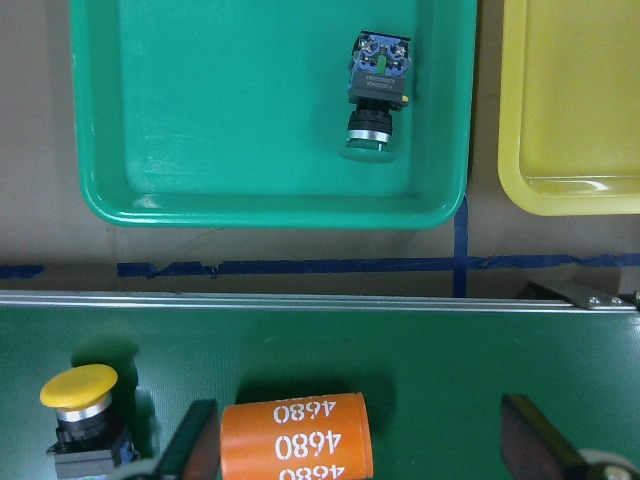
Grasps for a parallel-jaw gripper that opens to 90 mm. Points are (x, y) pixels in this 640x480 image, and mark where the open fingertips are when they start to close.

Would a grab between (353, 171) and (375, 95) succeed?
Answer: No

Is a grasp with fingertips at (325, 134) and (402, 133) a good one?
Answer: Yes

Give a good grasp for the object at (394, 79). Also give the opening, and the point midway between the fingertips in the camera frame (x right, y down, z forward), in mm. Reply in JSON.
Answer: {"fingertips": [[328, 97], [417, 108]], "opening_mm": 61, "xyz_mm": [34, -92, 312]}

